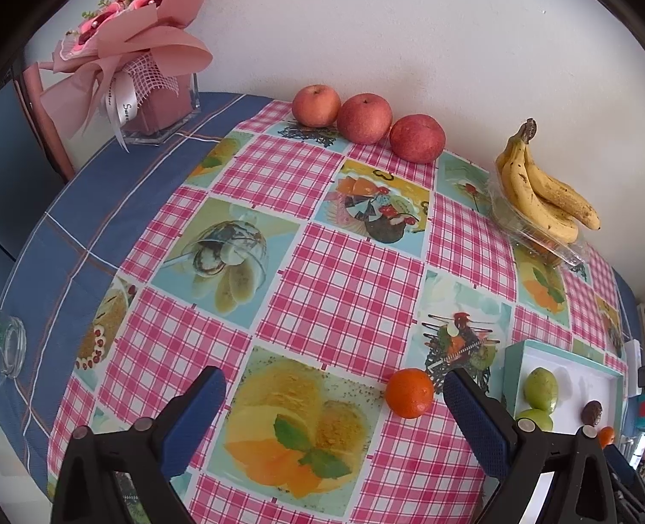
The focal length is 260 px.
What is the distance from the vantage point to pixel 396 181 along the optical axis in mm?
314

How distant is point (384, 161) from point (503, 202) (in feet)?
0.55

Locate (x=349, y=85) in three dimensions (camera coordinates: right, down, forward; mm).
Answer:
(41, -294, 362)

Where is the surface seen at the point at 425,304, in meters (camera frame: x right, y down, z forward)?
(0.098, 0.039, 0.233)

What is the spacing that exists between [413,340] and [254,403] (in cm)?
14.6

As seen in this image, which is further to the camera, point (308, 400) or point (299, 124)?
point (299, 124)

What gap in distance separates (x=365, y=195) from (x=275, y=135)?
0.533 ft

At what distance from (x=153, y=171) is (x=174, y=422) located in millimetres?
353

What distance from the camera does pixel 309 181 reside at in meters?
0.29

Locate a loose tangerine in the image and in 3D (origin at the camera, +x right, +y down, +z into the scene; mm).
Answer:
(409, 393), at (62, 93, 164)

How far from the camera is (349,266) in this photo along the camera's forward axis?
0.24 metres

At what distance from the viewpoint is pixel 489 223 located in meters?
0.31

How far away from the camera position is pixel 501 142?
32.7 centimetres

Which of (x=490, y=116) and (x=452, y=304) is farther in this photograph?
(x=490, y=116)

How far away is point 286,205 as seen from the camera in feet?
0.90

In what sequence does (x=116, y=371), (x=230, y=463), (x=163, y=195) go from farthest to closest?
1. (x=163, y=195)
2. (x=116, y=371)
3. (x=230, y=463)

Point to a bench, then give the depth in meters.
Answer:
(362,281), 0.239 meters

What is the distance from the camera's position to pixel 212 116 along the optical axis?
37.3 centimetres

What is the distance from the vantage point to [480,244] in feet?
0.90

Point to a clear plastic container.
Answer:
[537, 238]
